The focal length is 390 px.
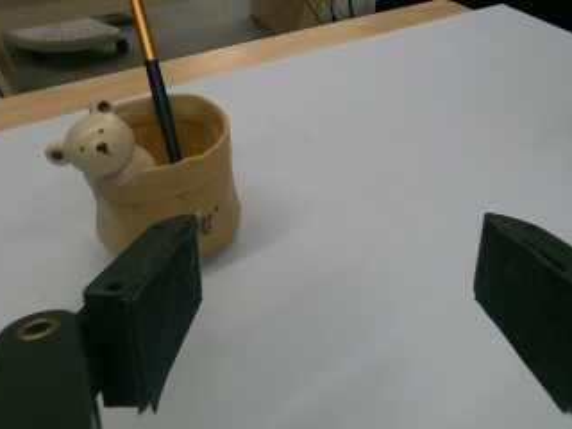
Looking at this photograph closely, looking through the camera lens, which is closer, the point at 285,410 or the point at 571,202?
the point at 285,410

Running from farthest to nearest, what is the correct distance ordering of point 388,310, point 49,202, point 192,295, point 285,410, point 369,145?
1. point 369,145
2. point 49,202
3. point 388,310
4. point 285,410
5. point 192,295

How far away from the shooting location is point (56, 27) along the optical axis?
63.02 inches

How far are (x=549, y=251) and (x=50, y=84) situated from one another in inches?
71.95

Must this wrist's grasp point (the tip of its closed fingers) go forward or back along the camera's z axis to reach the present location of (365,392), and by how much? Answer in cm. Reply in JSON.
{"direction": "forward", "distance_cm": 7.6}

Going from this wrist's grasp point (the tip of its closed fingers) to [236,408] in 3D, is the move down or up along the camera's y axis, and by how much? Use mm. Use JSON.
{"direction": "down", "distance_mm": 85}

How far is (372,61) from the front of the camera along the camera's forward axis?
16.75 inches

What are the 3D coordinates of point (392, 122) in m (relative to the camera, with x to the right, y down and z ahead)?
(0.096, -0.083, 0.347)

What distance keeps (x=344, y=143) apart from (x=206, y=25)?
74.12 inches

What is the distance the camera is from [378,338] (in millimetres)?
208

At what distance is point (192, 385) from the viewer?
0.629 ft

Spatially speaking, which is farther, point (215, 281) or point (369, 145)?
point (369, 145)

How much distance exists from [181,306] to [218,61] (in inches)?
16.91

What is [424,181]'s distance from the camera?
0.293 m

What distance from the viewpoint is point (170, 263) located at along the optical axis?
3.18 inches

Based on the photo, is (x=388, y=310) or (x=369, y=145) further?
(x=369, y=145)

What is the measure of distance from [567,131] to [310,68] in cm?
25.2

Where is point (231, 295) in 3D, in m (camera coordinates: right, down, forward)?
(-0.031, 0.047, 0.226)

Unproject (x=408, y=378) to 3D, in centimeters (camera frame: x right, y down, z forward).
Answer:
(6.2, 8.3, 19.4)

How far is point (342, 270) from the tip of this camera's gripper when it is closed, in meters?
0.129

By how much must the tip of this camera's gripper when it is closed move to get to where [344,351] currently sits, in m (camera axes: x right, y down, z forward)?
(0.018, 0.065, 0.090)

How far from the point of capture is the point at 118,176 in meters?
0.178

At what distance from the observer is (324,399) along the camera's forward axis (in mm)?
187

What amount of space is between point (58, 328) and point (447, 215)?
256 millimetres

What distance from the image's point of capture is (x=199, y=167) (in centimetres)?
19.3

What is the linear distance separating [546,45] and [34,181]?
56.2 cm

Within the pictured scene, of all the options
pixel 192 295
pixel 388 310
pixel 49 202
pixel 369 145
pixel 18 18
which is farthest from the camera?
pixel 18 18
